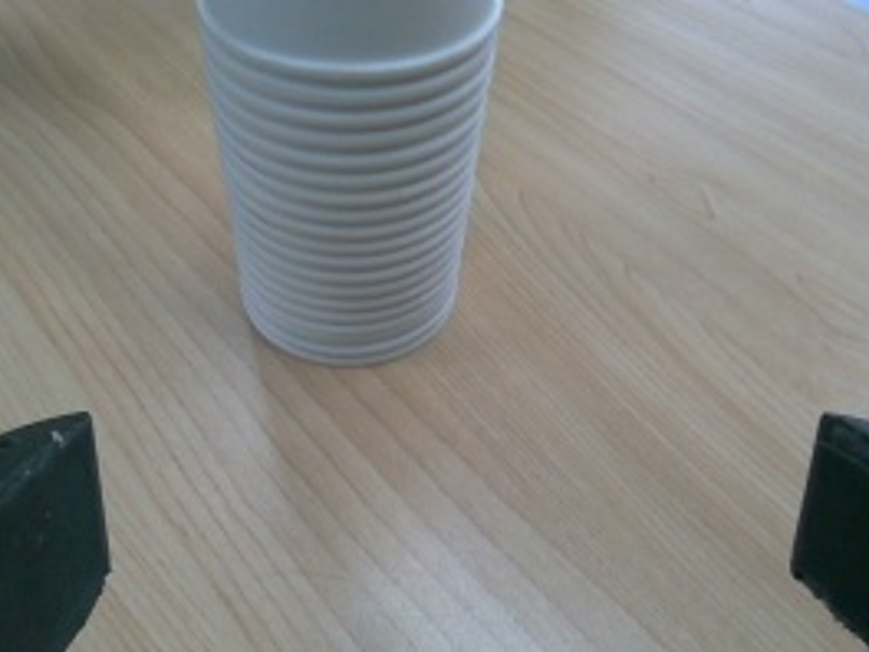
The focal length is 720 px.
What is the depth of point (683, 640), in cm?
17.8
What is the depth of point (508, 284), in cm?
25.1
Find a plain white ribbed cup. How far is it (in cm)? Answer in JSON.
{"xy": [347, 80], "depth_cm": 15.1}
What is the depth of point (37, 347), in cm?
22.8
